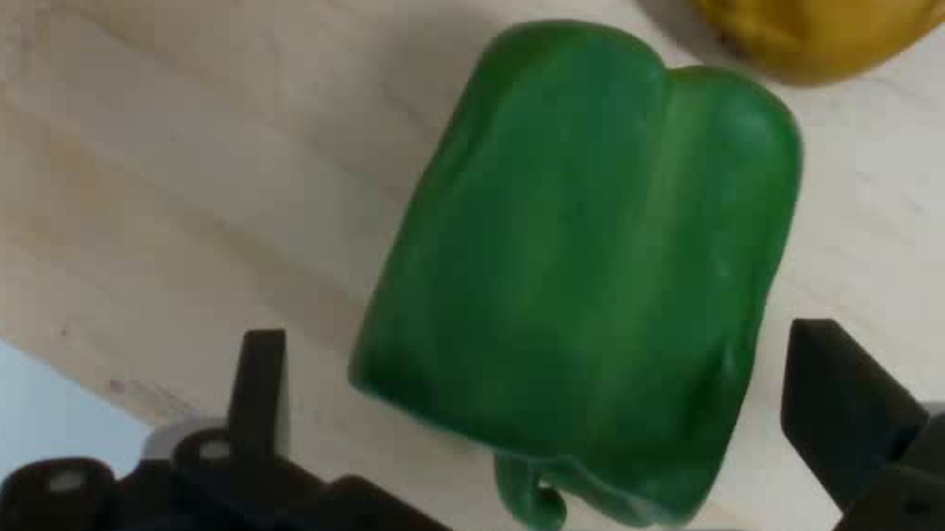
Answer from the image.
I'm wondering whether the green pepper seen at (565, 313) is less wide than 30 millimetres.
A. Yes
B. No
B
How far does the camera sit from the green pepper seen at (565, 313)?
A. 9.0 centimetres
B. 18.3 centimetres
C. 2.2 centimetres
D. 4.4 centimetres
B
